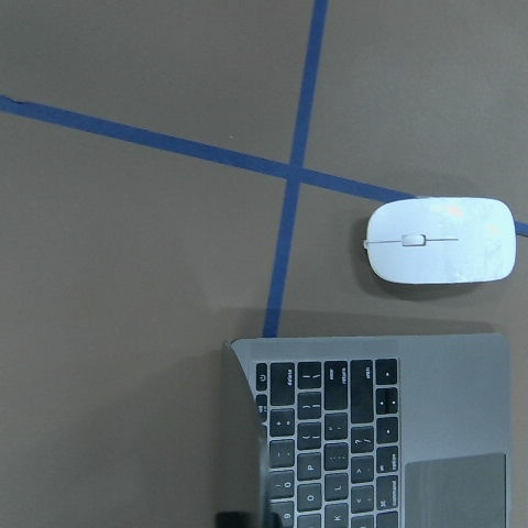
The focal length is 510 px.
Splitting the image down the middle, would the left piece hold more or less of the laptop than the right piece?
less

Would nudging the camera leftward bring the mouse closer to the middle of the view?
no

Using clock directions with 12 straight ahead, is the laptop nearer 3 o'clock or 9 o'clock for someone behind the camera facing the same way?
3 o'clock

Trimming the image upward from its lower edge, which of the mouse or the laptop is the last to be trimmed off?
the mouse

